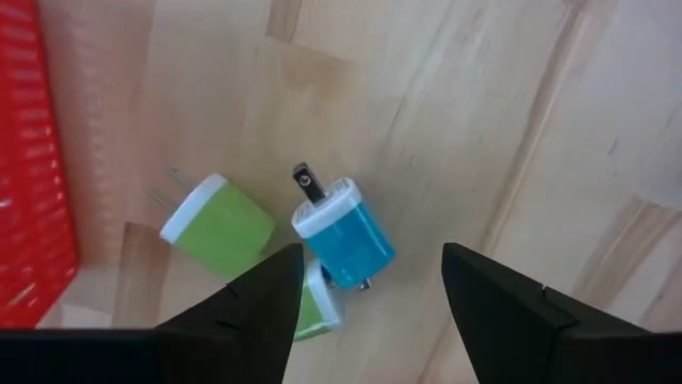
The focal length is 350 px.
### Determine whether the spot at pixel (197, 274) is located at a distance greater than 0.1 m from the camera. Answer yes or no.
yes

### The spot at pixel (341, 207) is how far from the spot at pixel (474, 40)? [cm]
They're about 8.8 cm apart.

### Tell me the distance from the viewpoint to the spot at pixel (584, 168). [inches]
Depth: 6.2 in.

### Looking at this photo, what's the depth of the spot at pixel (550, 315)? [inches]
About 2.4 in.

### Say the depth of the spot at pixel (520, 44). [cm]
It's roughly 14.2 cm from the lens.

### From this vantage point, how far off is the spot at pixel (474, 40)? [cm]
Approximately 14.1 cm.

